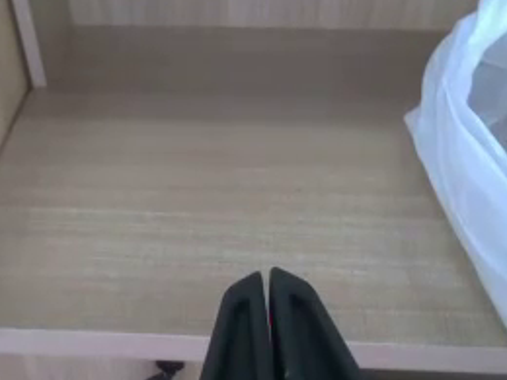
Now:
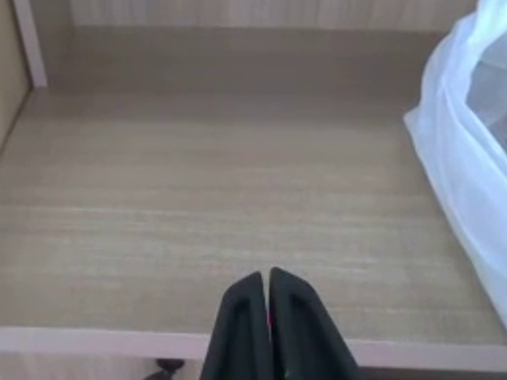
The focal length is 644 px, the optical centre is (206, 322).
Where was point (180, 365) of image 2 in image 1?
[180, 367]
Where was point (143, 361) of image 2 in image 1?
[143, 363]
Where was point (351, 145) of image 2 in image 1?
[352, 145]
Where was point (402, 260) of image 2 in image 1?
[403, 261]
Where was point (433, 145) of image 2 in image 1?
[434, 145]
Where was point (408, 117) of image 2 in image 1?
[409, 118]
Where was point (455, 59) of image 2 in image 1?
[456, 59]
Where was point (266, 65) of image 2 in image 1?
[266, 65]
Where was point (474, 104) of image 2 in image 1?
[475, 104]
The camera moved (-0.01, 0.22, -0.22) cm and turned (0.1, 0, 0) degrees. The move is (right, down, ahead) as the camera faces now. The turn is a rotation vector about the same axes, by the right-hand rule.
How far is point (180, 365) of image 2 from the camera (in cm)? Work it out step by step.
In image 1: (180, 367)
Lens distortion: small
With the camera's turn undone = (180, 367) rotated by (-0.1, 0, 0) degrees = (180, 368)
Disparity in y = 368 − 365 = 3 px, too small to triangulate
Depth by eye ≈ 48.0 cm
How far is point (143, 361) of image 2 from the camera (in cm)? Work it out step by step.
In image 1: (143, 363)
Lens distortion: small
With the camera's turn undone = (143, 363) rotated by (-0.1, 0, 0) degrees = (143, 364)
Disparity in y = 364 − 361 = 3 px, too small to triangulate
Depth by eye ≈ 48.5 cm
